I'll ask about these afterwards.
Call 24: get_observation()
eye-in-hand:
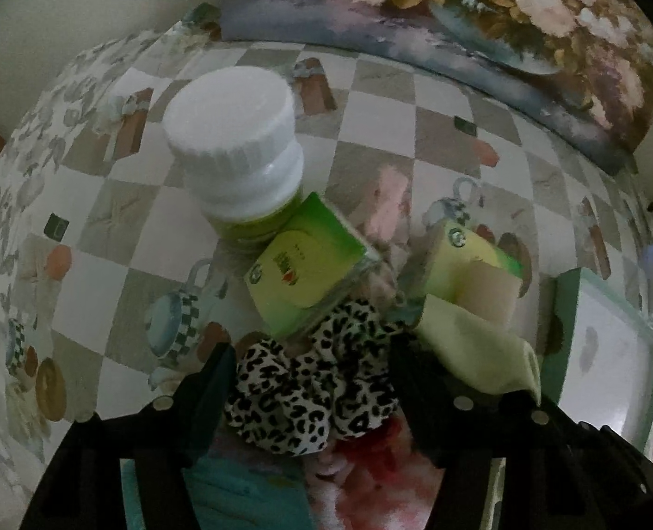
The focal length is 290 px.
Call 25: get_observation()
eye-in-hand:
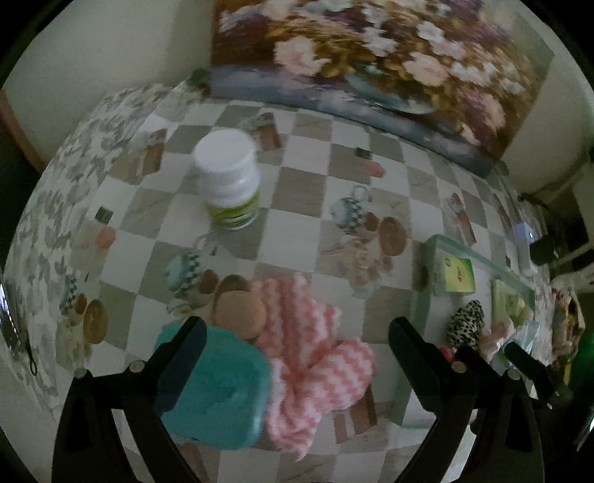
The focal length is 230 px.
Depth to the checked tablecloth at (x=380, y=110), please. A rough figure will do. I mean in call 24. I'd say 22 centimeters.
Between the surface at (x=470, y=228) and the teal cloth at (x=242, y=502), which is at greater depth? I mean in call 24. The surface at (x=470, y=228) is deeper.
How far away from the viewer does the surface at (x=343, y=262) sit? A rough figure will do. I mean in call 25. About 25 centimeters from the camera.
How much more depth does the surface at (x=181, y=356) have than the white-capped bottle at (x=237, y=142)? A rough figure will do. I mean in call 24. Estimated 7 centimeters.
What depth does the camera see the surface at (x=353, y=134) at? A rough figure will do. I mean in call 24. Around 21 centimeters.
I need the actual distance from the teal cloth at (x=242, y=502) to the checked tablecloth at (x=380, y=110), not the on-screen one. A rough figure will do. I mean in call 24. Estimated: 28 centimeters.
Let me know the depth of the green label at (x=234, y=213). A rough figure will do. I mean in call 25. The depth is 21 centimeters.
